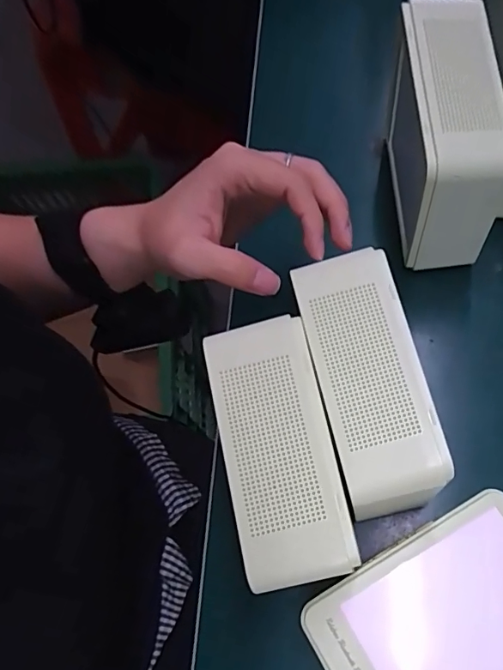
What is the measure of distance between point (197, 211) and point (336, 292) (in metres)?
0.087

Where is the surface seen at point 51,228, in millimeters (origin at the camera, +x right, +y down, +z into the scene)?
(-119, -57, 360)

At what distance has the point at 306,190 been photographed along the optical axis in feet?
0.935

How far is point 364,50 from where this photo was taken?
79.8 centimetres

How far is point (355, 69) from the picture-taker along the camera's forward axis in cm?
83.6

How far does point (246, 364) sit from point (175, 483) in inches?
9.75

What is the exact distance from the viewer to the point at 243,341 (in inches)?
10.55

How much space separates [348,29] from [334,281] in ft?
2.193

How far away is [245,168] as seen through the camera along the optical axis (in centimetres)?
28.7

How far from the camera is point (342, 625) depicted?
0.230 metres

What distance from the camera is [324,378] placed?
250 millimetres

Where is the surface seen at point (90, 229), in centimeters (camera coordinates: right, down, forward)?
(-9.2, -5.5, 34.5)

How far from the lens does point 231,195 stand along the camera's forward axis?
0.971ft

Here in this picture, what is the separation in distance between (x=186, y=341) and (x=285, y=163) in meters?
0.625

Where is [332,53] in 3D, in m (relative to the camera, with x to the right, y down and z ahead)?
(0.142, -0.415, 0.860)

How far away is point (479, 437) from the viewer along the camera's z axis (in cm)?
32.7
